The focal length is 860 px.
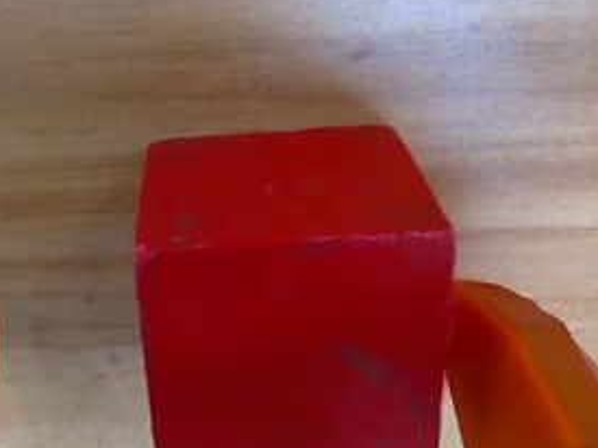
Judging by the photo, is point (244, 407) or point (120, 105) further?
point (120, 105)

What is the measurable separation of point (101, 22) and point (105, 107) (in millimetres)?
14

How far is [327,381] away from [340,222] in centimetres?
2.1

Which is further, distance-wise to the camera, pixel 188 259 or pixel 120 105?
pixel 120 105

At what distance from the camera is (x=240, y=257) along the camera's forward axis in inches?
4.03

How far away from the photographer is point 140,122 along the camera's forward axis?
138 mm

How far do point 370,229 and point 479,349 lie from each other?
0.037 m

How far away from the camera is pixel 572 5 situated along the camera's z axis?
0.139 meters

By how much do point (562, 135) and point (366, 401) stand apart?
0.061 metres

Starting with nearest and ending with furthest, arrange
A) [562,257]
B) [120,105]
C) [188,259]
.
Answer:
[188,259] → [120,105] → [562,257]

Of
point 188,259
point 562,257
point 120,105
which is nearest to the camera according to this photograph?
point 188,259

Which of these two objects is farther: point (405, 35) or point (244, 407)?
point (405, 35)

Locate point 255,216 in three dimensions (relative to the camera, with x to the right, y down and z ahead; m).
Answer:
(-0.006, -0.001, 0.110)

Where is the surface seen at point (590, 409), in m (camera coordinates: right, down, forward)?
(0.035, 0.023, 0.110)

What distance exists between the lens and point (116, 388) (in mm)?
160

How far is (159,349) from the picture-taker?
106 millimetres

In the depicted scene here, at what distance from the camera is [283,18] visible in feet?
0.441

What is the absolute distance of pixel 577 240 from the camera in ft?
0.515

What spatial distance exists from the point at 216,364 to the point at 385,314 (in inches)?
0.86

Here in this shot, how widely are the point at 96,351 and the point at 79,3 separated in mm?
64

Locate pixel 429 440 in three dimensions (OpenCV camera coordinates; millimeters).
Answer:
(17, 29, 117)

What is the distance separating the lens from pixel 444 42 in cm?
13.9

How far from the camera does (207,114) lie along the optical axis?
0.139 metres
